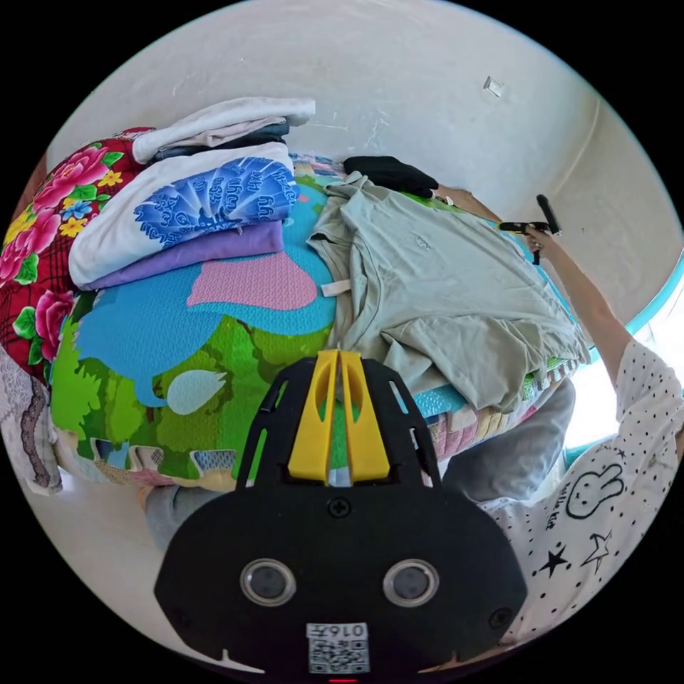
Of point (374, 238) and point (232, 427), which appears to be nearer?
point (232, 427)

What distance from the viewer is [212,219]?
8.03 inches

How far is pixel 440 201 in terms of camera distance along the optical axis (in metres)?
0.686

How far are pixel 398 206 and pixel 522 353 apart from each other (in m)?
0.509

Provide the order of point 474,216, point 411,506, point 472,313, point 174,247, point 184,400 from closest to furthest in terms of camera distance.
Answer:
point 411,506 < point 184,400 < point 174,247 < point 472,313 < point 474,216

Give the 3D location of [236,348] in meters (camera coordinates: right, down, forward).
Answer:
(-0.133, -0.001, 0.228)

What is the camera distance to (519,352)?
26.1 cm

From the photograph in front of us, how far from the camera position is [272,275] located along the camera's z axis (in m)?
0.293

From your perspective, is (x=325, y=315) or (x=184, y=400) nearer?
(x=184, y=400)

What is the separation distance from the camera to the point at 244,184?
0.194 meters

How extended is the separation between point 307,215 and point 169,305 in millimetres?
344

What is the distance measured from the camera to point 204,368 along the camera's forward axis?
0.680 ft

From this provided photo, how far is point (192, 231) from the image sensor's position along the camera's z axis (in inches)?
7.96

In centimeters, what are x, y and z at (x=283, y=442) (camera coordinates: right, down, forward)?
(-2.3, 3.5, 6.8)

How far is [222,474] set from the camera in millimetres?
184

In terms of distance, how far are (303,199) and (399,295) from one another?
384mm

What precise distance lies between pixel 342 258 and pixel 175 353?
0.301 m

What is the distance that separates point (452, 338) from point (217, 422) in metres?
0.339

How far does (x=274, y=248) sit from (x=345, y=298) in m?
0.149

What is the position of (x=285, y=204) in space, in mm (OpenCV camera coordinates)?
(-80, -194, 224)

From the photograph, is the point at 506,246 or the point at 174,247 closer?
the point at 174,247

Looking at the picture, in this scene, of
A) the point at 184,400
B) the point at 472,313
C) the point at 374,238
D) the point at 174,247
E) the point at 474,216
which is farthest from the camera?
the point at 474,216

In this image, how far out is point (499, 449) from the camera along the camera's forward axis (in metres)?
0.422
